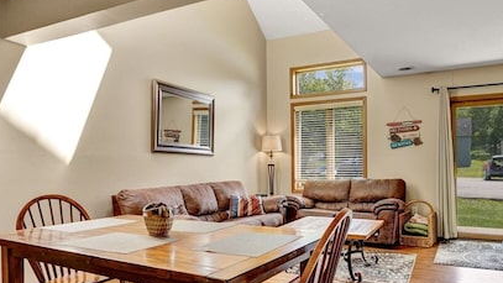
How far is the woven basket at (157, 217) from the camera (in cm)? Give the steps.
Opposite edges: (158, 202), (158, 237)
True size ≈ 16.8 cm
Size in pixels = 237 − 202 = 35 px
Focal length ≈ 360 px
Distance from the camera = focal length × true size ÷ size in pixels = 360 × 16.8 ÷ 35 = 172.8 cm
